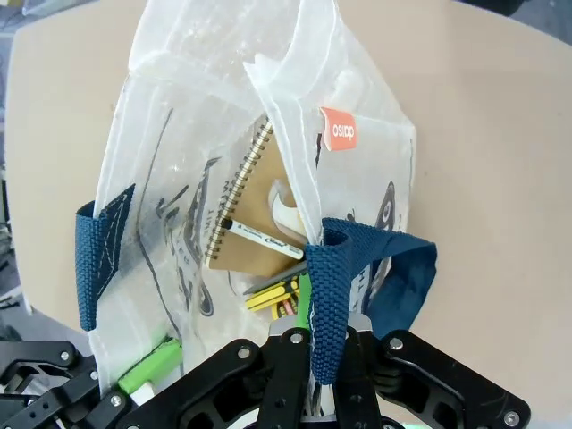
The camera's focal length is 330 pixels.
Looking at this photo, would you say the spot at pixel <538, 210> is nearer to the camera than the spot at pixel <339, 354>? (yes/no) no
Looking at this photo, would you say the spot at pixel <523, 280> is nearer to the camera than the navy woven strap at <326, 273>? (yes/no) no
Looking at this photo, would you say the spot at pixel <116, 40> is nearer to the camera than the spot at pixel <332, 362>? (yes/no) no
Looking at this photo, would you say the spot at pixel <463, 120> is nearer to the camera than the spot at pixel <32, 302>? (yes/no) yes
